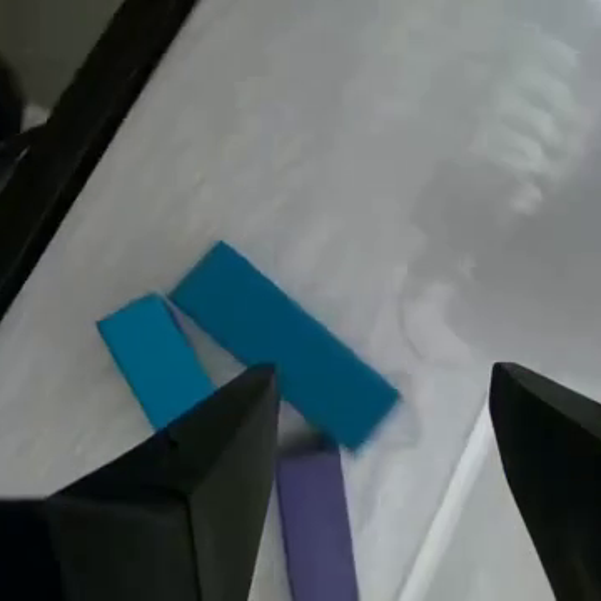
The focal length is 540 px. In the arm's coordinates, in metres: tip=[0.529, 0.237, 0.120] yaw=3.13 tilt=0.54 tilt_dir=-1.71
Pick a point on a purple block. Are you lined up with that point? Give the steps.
Purple block: pixel (311, 484)
Spot straight below the gripper: (335, 395)
Gap right in the image ~ -0.009 m
Gap up in the image ~ -0.033 m
Image right, in the arm's axes = (cos(yaw), sin(yaw)) = (cos(3.13), sin(3.13)) = (-1.000, 0.012)
Image up, in the arm's axes = (-sin(yaw), cos(yaw)) = (-0.012, -1.000)
Move = gap right * image right + gap up * image up = -0.009 * (-1.000, 0.012) + (-0.033) * (-0.012, -1.000) = (0.009, 0.033) m
New position = tip + move = (0.529, 0.237) + (0.009, 0.033) = (0.538, 0.270) m
Length of the move = sqrt(0.009**2 + 0.033**2) = 0.034 m
Lined up (within 0.02 m)? 0.034 >= 0.02, so no
